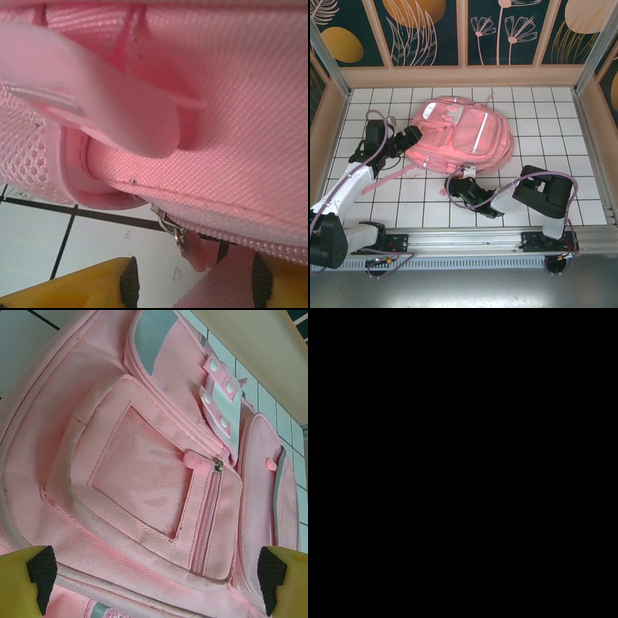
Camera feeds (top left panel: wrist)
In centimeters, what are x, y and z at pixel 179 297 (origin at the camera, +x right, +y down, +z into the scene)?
(1.0, 5.5, 11.8)

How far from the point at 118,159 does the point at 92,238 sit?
9.8 centimetres

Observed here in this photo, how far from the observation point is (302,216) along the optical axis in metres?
0.054

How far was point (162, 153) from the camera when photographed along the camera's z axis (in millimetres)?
62

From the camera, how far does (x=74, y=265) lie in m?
0.166

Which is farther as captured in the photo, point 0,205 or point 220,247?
point 0,205

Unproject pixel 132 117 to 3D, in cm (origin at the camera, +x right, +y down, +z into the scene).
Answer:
(-0.4, -0.6, 5.6)

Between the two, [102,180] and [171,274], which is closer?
[102,180]

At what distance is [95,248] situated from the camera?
6.29 inches

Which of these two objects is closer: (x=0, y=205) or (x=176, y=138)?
(x=176, y=138)

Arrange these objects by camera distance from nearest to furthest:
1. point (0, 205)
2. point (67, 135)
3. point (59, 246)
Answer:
point (67, 135) → point (59, 246) → point (0, 205)

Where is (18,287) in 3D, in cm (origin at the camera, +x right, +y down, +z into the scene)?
(-7.9, 7.9, 19.1)

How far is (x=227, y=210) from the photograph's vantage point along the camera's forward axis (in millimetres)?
62

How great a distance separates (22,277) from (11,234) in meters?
0.039

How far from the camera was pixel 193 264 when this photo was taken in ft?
0.381

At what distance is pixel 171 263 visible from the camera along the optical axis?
4.98 inches

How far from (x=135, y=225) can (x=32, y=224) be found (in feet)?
0.304

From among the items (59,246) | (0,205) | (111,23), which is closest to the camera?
(111,23)

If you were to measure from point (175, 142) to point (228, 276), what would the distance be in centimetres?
6.4

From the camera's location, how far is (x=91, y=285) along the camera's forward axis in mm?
73

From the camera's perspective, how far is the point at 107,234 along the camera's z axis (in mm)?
159

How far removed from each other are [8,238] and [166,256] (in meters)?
0.139

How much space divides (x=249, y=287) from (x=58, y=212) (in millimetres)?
130
